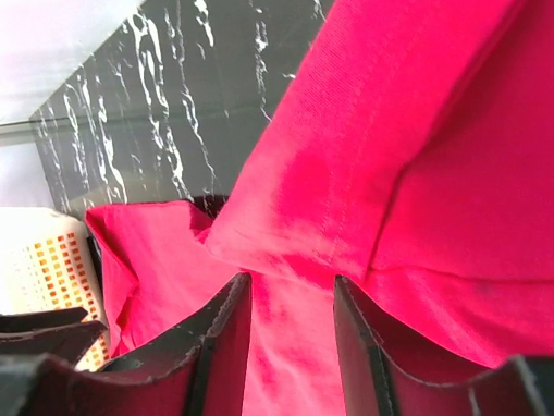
Prompt: Check which of the point at (97, 282) and the point at (385, 5) is farther from the camera. Format: JSON
Response: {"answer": "point at (97, 282)"}

Prompt: Check which of the point at (373, 371) and the point at (154, 38) is farther from the camera. Format: JSON
Response: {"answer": "point at (154, 38)"}

Prompt: Check which of the point at (187, 78) and the point at (524, 202) is farther from the camera. Format: JSON
Response: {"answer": "point at (187, 78)"}

Prompt: is the camera less than 60 millimetres away from the shirt at (465, 158)
Format: JSON
Response: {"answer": false}

Prompt: What's the z-distance of the point at (393, 83) from the camera? Give it in mm. Format: JSON
Response: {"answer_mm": 119}

Prompt: Give the 3D distance separating the shirt at (465, 158) and the point at (187, 78). Give it in mm. Format: JSON
Response: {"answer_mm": 179}

